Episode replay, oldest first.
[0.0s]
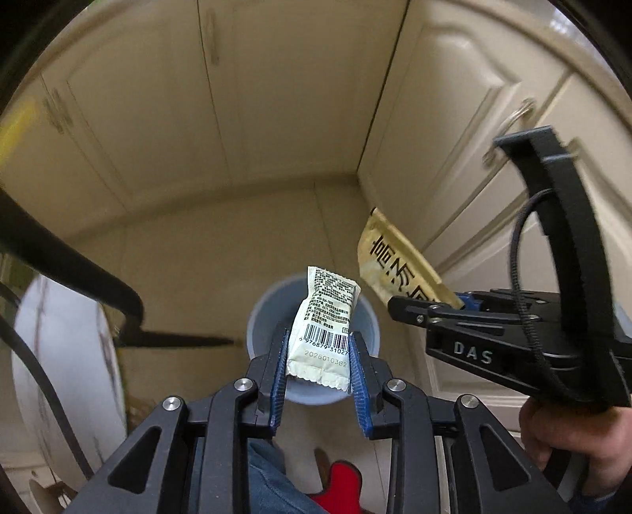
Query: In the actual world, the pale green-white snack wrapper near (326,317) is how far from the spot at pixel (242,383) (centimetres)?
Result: 6.0
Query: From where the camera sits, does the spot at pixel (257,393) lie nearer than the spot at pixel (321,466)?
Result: Yep
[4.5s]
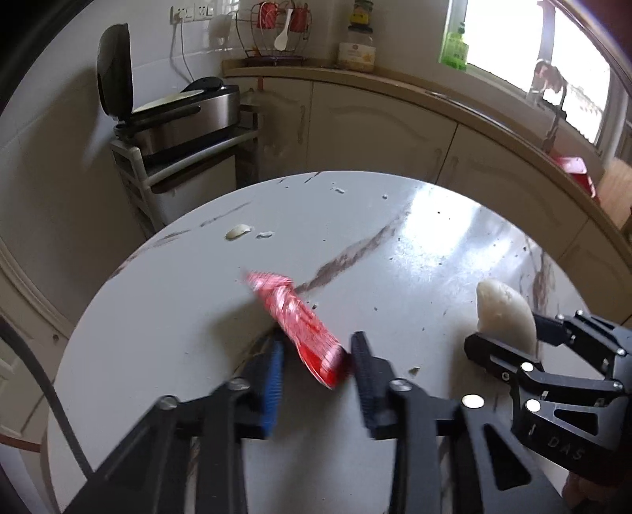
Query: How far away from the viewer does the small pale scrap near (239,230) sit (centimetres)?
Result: 21.3
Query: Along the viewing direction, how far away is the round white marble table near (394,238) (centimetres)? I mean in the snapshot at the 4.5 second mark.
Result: 22.7
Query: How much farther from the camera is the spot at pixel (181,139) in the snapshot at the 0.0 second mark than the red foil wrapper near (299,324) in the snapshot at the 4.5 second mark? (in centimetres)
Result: 49.7
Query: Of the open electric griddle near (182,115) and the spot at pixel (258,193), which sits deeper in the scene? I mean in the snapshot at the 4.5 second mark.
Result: open electric griddle near (182,115)
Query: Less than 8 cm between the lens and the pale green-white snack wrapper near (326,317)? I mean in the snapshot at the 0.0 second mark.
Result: Nope
